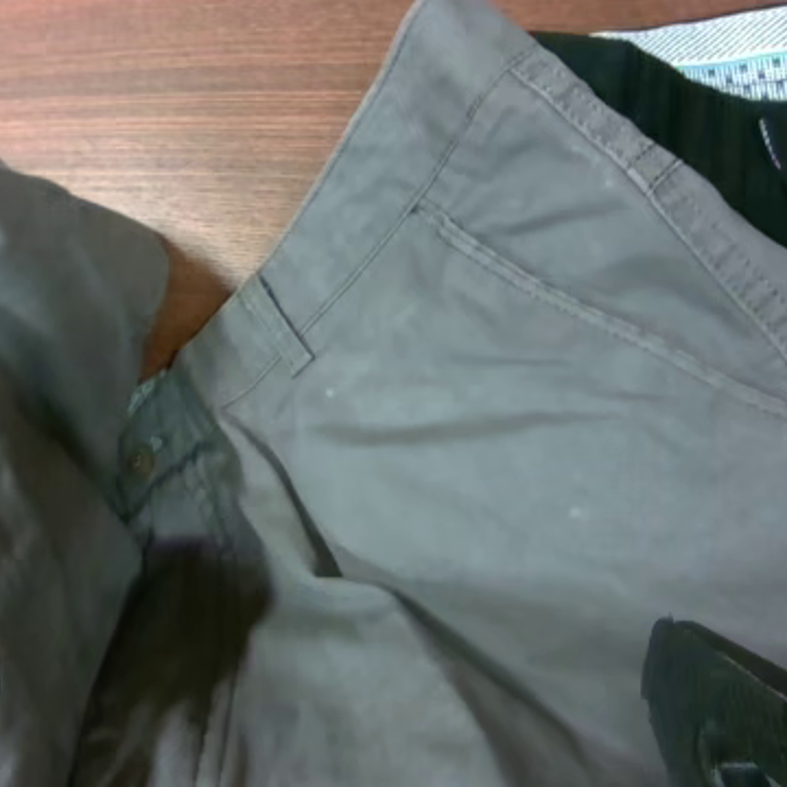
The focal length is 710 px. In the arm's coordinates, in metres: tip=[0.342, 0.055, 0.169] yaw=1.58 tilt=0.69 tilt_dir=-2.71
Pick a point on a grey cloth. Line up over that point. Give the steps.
Grey cloth: at (567, 438)
Spot straight below the gripper: (469, 575)
Gap right in the picture ≈ 0.035 m
Gap up in the picture ≈ 0.047 m
Picture right, in the arm's axes = (cos(yaw), sin(yaw)) = (cos(1.58), sin(1.58)) = (-0.009, 1.000)
Picture up, in the arm's axes = (-sin(yaw), cos(yaw)) = (-1.000, -0.009)
Move = gap right × picture right + gap up × picture up = 0.035 × (-0.009, 1.000) + 0.047 × (-1.000, -0.009) = (-0.047, 0.035) m
Target = tip + move = (0.342, 0.055) + (-0.047, 0.035) = (0.295, 0.090) m
Distance to move = √((-0.047)² + 0.035²) = 0.059 m
Already lined up (within 0.02 m)? 0.059 ≥ 0.02, so no
